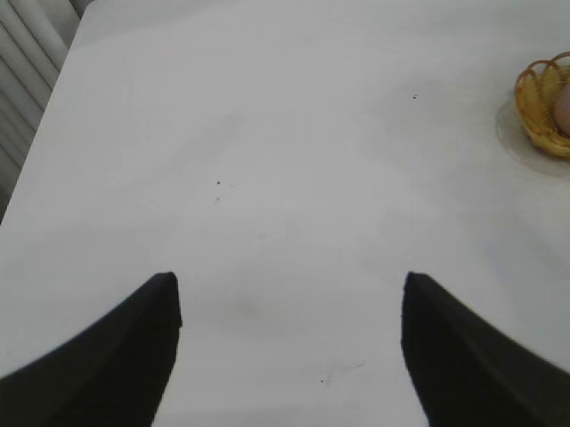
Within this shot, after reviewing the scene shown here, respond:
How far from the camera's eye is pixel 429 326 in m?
0.094

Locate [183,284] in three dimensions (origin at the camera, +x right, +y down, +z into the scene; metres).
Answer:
(-0.026, 0.020, 0.113)

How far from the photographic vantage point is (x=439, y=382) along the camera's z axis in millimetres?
89

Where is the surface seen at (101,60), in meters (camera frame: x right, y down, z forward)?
(-0.225, -0.168, 0.550)

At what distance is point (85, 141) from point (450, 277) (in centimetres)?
37.4

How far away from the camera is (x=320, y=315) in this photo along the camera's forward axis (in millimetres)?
356

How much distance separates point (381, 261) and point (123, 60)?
38.5 cm

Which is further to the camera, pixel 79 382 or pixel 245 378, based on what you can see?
pixel 245 378

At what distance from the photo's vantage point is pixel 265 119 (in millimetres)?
479

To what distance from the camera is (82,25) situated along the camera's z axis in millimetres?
594

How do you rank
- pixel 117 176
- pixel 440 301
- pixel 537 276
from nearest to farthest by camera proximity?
pixel 440 301
pixel 537 276
pixel 117 176

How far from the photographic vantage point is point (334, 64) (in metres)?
0.523

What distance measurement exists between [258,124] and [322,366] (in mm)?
251

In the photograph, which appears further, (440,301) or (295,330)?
(295,330)

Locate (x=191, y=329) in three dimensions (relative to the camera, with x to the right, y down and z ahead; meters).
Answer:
(-0.076, 0.099, 0.355)

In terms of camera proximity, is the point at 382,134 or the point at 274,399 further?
the point at 382,134

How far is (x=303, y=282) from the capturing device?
37.3 centimetres

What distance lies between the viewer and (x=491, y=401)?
0.225ft

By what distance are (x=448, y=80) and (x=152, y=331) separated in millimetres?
477

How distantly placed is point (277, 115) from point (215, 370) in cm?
26.2

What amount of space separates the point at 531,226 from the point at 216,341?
0.901 feet

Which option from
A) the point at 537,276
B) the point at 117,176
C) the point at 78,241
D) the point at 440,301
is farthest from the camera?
the point at 117,176

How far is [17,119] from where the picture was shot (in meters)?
0.646
